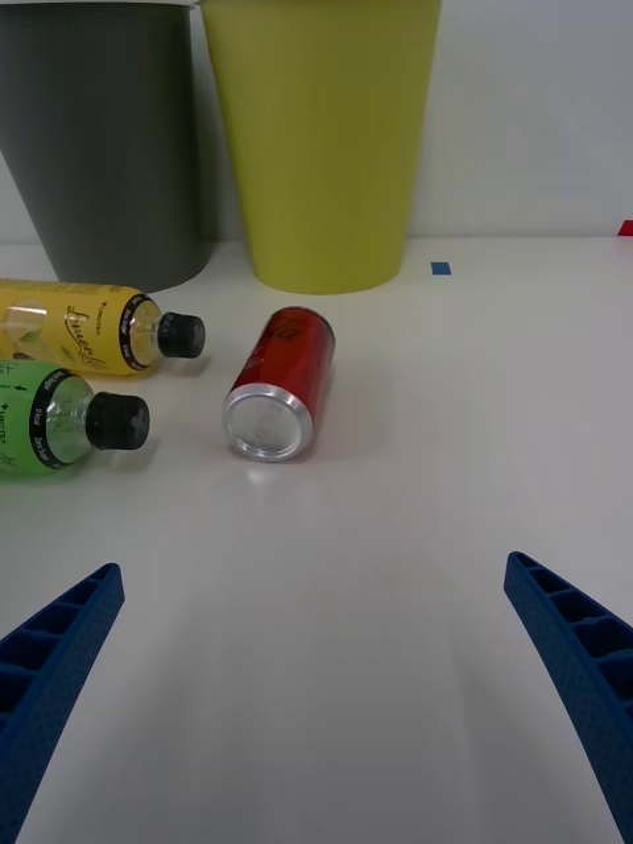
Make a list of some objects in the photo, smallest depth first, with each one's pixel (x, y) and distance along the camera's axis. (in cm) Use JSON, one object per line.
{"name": "green plastic bottle", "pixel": [50, 418], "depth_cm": 26.7}
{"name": "red soda can", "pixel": [269, 414], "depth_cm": 27.8}
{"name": "yellow plastic bottle", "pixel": [89, 329], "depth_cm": 34.7}
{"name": "yellow-green bin", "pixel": [322, 102], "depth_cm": 39.0}
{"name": "dark gray bin", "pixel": [98, 135], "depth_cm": 42.0}

